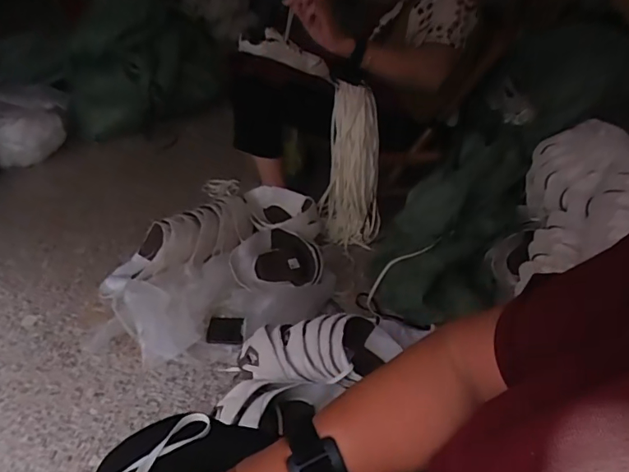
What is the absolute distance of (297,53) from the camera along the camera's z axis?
1303mm

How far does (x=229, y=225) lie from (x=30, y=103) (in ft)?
3.537

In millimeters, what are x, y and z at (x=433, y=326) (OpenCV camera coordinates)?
(268, 202, 1063)

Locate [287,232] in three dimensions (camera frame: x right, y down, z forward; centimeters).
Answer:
(-6.5, -0.9, 118.7)

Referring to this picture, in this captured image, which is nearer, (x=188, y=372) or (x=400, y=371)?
(x=400, y=371)

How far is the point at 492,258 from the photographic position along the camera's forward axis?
1106 mm

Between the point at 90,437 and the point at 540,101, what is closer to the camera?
the point at 90,437

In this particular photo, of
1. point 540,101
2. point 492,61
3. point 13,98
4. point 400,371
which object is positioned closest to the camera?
point 400,371

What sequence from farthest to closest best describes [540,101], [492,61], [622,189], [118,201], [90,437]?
[118,201] → [540,101] → [492,61] → [90,437] → [622,189]

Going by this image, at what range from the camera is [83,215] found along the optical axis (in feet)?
4.714

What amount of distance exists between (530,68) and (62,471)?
130.5 centimetres

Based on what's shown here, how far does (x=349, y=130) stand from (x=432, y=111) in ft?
0.681

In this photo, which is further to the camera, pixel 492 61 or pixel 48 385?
pixel 492 61

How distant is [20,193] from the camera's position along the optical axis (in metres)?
1.531

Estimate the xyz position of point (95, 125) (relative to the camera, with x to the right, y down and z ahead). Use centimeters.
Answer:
(-81.6, -41.4, 184.6)

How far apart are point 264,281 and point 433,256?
1.357 ft

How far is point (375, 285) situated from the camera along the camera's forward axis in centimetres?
116.5

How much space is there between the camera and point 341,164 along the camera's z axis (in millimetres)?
1259

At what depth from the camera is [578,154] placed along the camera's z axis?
37.70 inches

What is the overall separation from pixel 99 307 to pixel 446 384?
95.9 cm

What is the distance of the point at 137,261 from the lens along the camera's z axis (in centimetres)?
125.0

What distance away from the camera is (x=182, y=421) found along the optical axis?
46.2 centimetres

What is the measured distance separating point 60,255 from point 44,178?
44.5 cm
